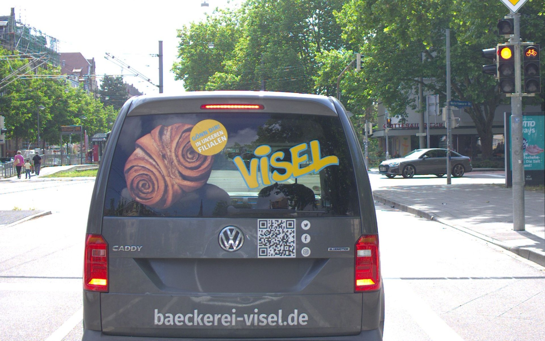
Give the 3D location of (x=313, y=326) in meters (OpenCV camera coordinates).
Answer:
(0.22, 0.81, 4.98)

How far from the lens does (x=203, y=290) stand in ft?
16.6

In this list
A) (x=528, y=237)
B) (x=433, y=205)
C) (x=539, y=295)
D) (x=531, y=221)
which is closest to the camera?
(x=539, y=295)

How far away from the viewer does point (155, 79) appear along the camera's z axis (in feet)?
191

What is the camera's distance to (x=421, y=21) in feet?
140

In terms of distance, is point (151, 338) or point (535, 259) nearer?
point (151, 338)

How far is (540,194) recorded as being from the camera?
26.4m

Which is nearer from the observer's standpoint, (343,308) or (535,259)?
(343,308)

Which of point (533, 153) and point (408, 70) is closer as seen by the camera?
point (533, 153)

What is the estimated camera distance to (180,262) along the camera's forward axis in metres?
5.00

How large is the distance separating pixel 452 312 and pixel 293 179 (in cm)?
459

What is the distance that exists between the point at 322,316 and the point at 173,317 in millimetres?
769

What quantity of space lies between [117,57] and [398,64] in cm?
2229

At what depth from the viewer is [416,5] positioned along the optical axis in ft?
129

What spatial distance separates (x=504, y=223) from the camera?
18.3 metres

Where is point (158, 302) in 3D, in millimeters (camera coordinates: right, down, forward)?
(-578, 692, 5021)

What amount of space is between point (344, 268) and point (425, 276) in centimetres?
685

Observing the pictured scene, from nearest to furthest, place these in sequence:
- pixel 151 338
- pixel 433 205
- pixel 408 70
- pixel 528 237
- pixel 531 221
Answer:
pixel 151 338, pixel 528 237, pixel 531 221, pixel 433 205, pixel 408 70

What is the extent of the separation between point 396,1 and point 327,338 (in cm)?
3199

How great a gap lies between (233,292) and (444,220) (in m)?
15.3

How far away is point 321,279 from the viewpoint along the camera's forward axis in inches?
198

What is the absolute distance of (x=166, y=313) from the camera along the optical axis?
5024 mm

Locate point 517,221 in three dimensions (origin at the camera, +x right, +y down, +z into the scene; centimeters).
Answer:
(477, 104, 1875)
